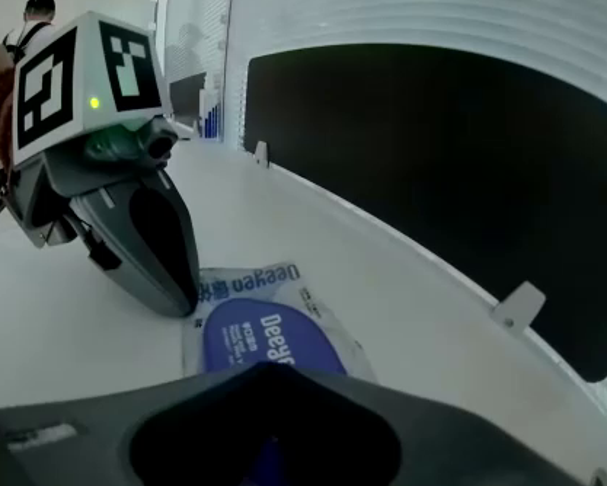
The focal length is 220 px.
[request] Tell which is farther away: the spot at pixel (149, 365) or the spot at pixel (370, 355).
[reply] The spot at pixel (370, 355).
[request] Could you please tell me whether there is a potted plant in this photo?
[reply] No, there is no potted plant to be seen in the photo.
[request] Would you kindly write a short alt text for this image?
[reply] A wide-angle view from a gripper shows a blue and white packet on a white surface, with another gripper bearing black-and-white markers nearby.
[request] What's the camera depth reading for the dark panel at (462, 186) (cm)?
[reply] Around 23.0 cm.
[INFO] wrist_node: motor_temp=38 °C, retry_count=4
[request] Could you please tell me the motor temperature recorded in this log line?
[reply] 38 °C
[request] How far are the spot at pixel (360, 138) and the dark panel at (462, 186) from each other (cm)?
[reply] Around 16.0 cm.
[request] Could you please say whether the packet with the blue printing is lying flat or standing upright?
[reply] The packet is lying flat on the white surface.
